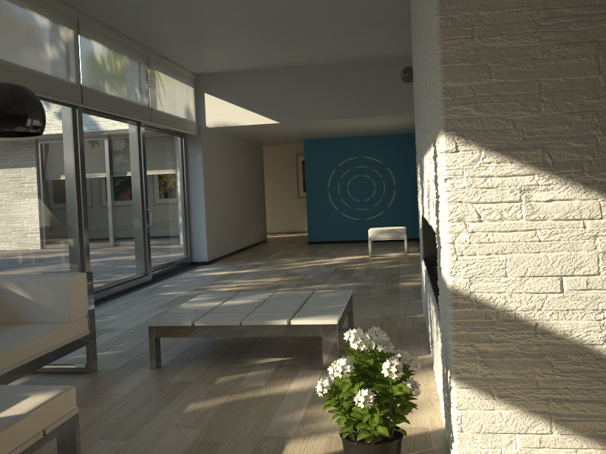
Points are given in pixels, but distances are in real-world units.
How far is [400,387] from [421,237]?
331 centimetres

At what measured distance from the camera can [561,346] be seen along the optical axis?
7.67 ft

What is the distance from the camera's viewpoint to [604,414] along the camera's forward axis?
232 cm

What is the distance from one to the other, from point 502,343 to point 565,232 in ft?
1.47

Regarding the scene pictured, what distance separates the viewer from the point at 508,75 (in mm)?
2299

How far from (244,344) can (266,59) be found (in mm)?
5676

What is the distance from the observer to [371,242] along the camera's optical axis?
11132mm

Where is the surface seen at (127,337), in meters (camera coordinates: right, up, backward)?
(-1.40, -0.88, -5.22)

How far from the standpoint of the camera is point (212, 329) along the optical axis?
4.14 meters

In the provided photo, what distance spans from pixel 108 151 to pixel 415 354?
4.71 m

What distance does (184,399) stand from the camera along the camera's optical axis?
3.58 metres

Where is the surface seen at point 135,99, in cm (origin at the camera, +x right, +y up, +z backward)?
(-206, 157, -797)

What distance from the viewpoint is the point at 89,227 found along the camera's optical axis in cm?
703

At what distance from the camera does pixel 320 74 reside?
10.1m

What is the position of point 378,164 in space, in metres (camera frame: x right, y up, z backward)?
(1.53, 1.27, -13.43)

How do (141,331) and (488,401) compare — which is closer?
(488,401)

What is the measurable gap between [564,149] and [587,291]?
50cm

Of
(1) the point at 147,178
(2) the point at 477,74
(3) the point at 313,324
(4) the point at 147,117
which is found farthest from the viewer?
(1) the point at 147,178

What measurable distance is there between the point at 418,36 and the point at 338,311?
1842 mm

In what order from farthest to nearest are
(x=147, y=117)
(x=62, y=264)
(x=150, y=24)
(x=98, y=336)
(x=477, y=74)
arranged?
(x=147, y=117)
(x=150, y=24)
(x=62, y=264)
(x=98, y=336)
(x=477, y=74)

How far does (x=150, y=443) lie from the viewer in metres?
2.96

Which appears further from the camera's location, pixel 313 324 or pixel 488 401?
pixel 313 324

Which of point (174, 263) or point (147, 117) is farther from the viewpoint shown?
point (174, 263)
